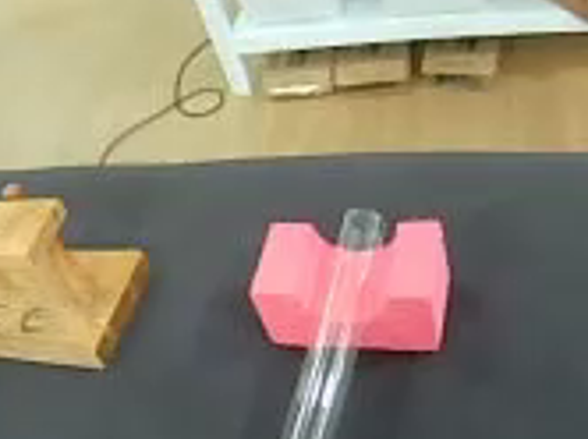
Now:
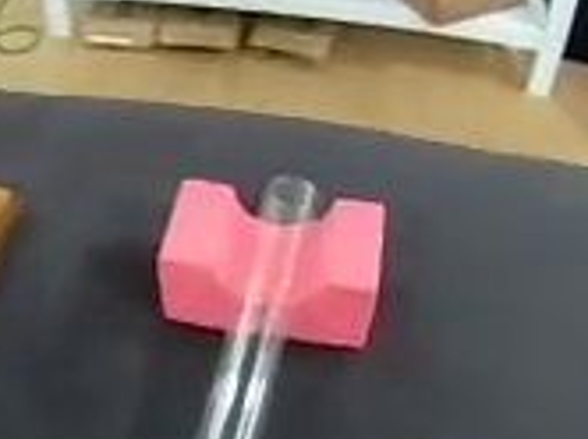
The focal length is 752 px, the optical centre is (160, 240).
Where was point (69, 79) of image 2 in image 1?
[247, 136]
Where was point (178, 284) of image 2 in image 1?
[274, 313]
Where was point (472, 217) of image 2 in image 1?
[546, 218]
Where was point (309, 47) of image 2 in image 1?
[477, 66]
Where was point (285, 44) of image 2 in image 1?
[453, 67]
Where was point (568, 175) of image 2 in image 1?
out of view
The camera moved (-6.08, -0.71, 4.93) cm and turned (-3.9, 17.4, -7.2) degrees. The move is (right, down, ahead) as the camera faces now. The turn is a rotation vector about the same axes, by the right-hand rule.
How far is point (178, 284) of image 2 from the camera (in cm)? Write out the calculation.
Same point in image 1: (274, 313)
Lens distortion: small
With the camera's turn undone = (274, 313) rotated by (3.9, -17.4, 7.2) degrees = (38, 261)
Shift in x = 38 − 178 = -140 px
Pixels from centre = 38 − 160 = -122 px
Depth = (focal length × move right − pixels from centre × move ahead) ÷ shift = (752 × (-6.08) − (-122) × 4.93) ÷ (-140) = (-4572.16 − (-601.46)) ÷ (-140) = -3970.7 ÷ (-140) = 28.4 cm
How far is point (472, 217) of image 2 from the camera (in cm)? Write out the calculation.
Same point in image 1: (546, 218)
Lens distortion: too large to triangulate
Depth by eye ≈ 32.2 cm
